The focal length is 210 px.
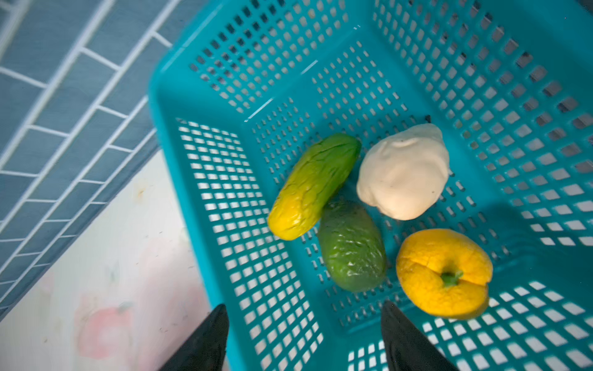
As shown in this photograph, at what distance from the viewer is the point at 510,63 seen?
0.127 metres

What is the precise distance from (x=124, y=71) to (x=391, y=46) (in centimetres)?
32.5

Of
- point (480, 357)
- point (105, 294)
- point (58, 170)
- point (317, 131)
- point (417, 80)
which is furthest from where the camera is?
point (105, 294)

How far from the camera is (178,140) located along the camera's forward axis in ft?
0.662

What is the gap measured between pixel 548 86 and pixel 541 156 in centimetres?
4.1

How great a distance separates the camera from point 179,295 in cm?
31.3

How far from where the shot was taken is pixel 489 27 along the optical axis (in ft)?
0.421

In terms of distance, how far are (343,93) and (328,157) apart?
0.094m

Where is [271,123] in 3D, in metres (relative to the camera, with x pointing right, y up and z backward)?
(-0.040, 0.086, -0.277)

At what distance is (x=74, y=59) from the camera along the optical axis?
0.234m

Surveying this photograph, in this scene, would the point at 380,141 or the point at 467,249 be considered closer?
the point at 467,249

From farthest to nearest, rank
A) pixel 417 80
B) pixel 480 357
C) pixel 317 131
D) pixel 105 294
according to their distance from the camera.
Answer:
pixel 105 294, pixel 317 131, pixel 417 80, pixel 480 357

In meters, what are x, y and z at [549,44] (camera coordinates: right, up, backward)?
(0.127, 0.072, -0.107)

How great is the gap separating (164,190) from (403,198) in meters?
0.357

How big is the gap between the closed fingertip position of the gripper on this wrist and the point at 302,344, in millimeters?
129

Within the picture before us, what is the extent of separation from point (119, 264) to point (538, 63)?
555 mm

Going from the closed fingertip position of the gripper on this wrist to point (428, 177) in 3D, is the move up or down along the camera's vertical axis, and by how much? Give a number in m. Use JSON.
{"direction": "up", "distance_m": 0.061}

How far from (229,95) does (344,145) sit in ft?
0.507

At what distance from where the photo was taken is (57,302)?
432mm

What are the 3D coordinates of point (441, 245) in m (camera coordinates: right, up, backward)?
(0.102, -0.036, -0.153)

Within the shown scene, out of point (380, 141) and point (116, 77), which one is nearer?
point (380, 141)

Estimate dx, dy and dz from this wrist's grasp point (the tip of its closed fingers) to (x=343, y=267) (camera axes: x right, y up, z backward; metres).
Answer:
(0.036, -0.007, -0.079)

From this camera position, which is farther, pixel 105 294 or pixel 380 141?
pixel 105 294

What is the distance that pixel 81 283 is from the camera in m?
0.409

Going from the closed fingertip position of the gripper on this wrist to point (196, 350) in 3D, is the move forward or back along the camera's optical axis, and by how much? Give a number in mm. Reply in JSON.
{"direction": "back", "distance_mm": 25}

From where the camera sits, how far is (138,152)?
0.377 meters

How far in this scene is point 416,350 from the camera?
0.212 feet
